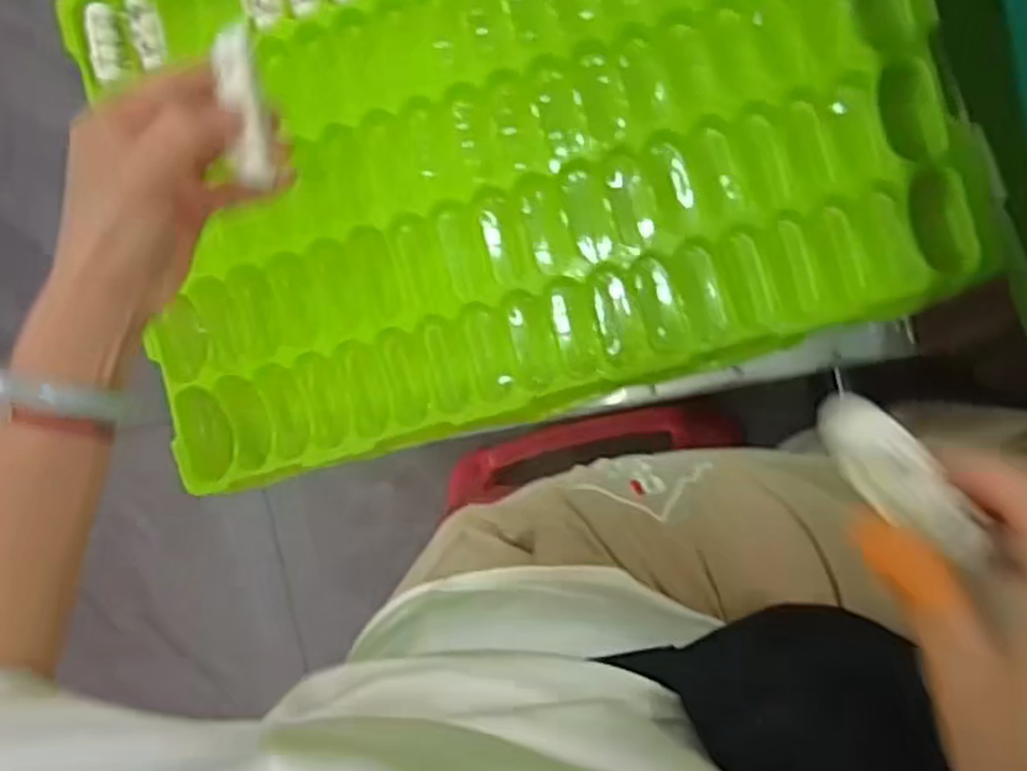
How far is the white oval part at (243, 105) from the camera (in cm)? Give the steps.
Edge pixels: (230, 26), (259, 192)
Physical span: about 7.3 cm
Span in pixels = sqrt((259 - 230)^2 + (192 - 26)^2) = 169 px
Focal length: about 820 px
Depth = focal length * physical span / span in pixels = 820 * 7.3 / 169 = 35.4 cm
